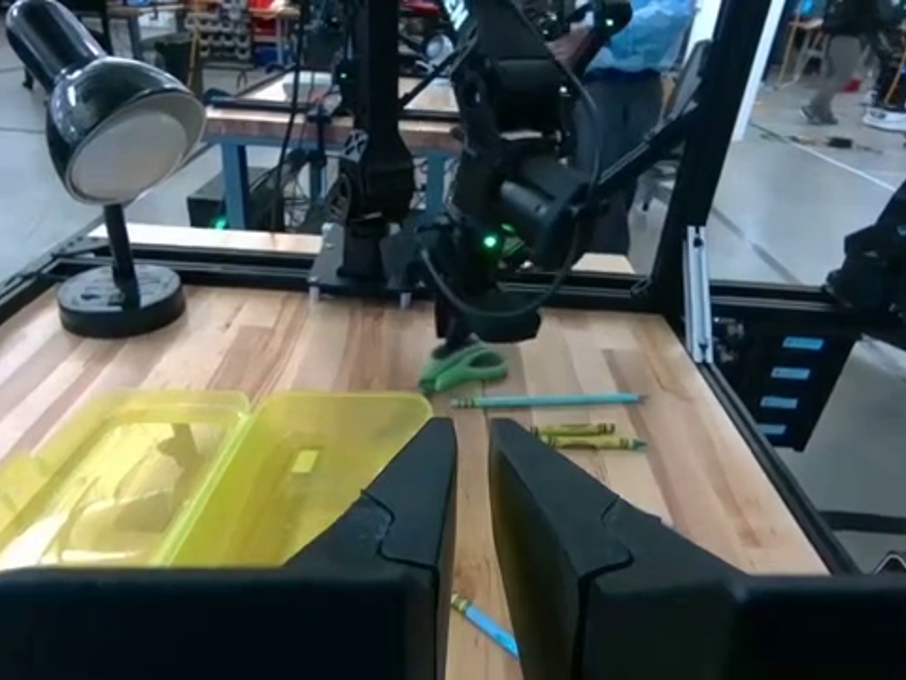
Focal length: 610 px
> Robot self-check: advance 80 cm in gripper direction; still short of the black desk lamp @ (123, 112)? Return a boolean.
False
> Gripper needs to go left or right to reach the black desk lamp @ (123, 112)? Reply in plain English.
To bring the tool in line with the black desk lamp @ (123, 112), nudge it left.
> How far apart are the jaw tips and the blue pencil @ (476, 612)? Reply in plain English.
From the end effector fingertips to the blue pencil @ (476, 612) it is 30 cm.
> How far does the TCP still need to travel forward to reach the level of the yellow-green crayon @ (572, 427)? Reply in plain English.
The yellow-green crayon @ (572, 427) lies ahead of the gripper tips, along the gripper axis, by 38 cm.
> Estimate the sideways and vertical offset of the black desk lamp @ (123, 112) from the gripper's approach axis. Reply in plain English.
The sideways and vertical offset from the gripper's axis to the black desk lamp @ (123, 112) is 23 cm to the left and 6 cm up.
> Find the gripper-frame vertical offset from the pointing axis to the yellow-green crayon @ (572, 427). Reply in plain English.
For the arm to point straight at the yellow-green crayon @ (572, 427), its up/down shift in the gripper frame is 19 cm down.
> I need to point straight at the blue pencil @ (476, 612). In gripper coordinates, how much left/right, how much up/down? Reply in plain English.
The alignment correction needed for the blue pencil @ (476, 612) in gripper coordinates is 2 cm to the right and 22 cm down.
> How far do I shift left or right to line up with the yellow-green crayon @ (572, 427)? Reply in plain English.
Measured left/right from the fingertips, the yellow-green crayon @ (572, 427) sits 12 cm to the right.
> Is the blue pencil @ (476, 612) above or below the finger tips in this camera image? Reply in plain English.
In the camera image, the blue pencil @ (476, 612) is below the finger tips.
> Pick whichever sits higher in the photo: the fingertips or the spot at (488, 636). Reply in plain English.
In the photo, the fingertips appear higher than the spot at (488, 636).
